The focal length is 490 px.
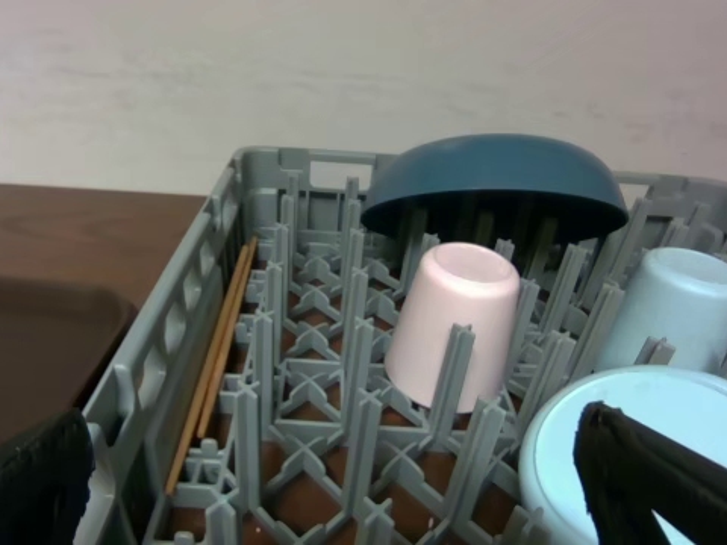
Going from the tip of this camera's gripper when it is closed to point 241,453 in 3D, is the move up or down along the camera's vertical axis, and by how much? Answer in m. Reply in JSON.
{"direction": "down", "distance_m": 0.050}

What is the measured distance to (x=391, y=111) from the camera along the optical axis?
564 mm

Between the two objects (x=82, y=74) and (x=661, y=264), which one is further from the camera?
(x=82, y=74)

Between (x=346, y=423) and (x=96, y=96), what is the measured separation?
480mm

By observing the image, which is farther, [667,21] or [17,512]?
[667,21]

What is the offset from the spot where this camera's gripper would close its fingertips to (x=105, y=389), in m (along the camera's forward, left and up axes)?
(0.096, 0.097, -0.013)

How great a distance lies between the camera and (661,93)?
0.580m

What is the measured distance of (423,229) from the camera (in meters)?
0.401

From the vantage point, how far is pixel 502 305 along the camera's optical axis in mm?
276

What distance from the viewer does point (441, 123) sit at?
22.67 inches

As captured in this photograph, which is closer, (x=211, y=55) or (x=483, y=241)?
(x=483, y=241)

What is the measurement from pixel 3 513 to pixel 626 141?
0.675 m

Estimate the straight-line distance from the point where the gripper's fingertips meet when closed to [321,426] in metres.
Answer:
0.204

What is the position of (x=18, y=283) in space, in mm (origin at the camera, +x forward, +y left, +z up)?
(390, 291, -10)

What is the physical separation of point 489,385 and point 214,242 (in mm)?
212

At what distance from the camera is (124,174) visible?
1.905 feet

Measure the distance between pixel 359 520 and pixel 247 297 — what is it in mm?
204

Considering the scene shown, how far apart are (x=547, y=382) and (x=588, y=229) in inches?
7.03

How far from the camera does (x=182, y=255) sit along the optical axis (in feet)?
0.923

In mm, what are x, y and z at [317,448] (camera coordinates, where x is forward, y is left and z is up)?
(279, 27, -101)

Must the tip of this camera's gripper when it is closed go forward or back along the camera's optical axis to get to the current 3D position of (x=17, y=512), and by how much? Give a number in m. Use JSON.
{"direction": "back", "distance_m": 0.023}

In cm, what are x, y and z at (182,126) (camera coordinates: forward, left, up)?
(55.6, 21.1, 17.1)

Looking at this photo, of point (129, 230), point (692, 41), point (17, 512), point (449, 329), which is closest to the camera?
point (17, 512)

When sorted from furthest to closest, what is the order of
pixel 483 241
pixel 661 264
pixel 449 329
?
pixel 483 241 > pixel 661 264 > pixel 449 329

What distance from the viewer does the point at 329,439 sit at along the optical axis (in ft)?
0.941

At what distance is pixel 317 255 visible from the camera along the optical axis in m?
0.486

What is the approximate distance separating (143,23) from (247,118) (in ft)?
0.474
